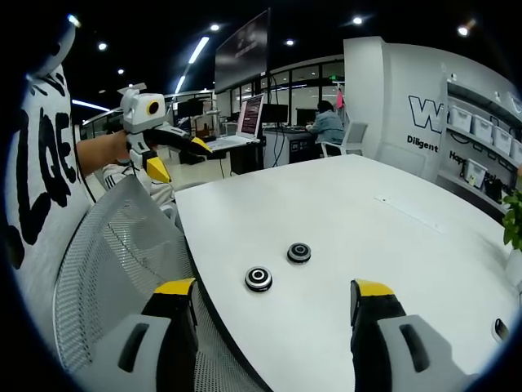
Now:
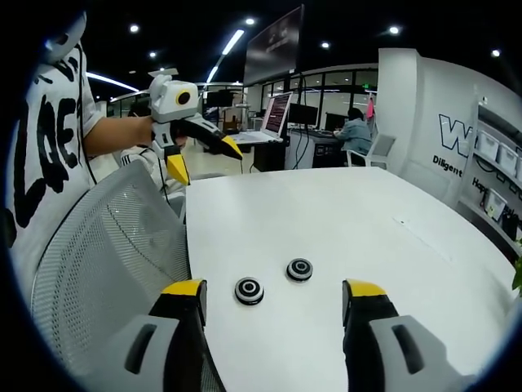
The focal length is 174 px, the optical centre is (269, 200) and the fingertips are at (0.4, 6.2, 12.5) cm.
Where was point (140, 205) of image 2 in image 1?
[140, 219]
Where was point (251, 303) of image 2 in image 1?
[262, 289]
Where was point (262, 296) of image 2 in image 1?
[271, 282]
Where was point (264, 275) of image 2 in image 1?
[269, 262]
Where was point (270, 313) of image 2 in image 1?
[280, 296]
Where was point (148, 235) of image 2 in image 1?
[152, 249]
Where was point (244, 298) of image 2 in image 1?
[255, 286]
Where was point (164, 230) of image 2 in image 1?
[166, 241]
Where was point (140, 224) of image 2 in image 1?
[144, 237]
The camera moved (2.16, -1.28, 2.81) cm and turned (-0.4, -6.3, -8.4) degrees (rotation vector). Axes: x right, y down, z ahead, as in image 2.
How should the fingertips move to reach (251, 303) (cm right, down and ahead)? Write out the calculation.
In image 1: (262, 289)
Lens distortion: large, but it mostly cancels out here
Without the rotation = (262, 289) rotated by (0.4, 6.3, 8.4) degrees = (268, 287)
Disparity in x = 268 - 251 = 17 px
Pixels from centre = 268 - 269 = -1 px
Depth = (focal length * move right - pixels from centre * move ahead) / disparity = (174 * 2.16 - (-1) * 2.81) / 17 = (375.84 - (-2.81)) / 17 = 378.65 / 17 = 22.3 cm
Right of the camera ~ -2.6 cm
Down from the camera ~ 15.2 cm
From the fingertips = (right, down, depth) - fingertips = (-2.6, 15.2, 22.3) - (0.4, 6.2, 12.5) = (-3.0, 9.0, 9.8) cm
Would closing now pinch that exact spot? no
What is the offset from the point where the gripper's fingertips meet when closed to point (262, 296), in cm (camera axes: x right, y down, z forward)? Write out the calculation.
In image 1: (271, 282)
Lens distortion: large, but it mostly cancels out here
Without the rotation = (271, 282) rotated by (0.4, 6.3, 8.4) degrees = (278, 282)
Disparity in x = 278 - 262 = 16 px
Pixels from centre = 278 - 269 = 9 px
Depth = (focal length * move right - pixels from centre * move ahead) / disparity = (174 * 2.16 - 9 * 2.81) / 16 = (375.84 - 25.29) / 16 = 350.55 / 16 = 21.9 cm
Right of the camera ~ -1.0 cm
Down from the camera ~ 13.7 cm
From the fingertips = (right, down, depth) - fingertips = (-1.0, 13.7, 21.9) - (0.4, 6.2, 12.5) = (-1.4, 7.5, 9.4) cm
Would closing now pinch that exact spot? no
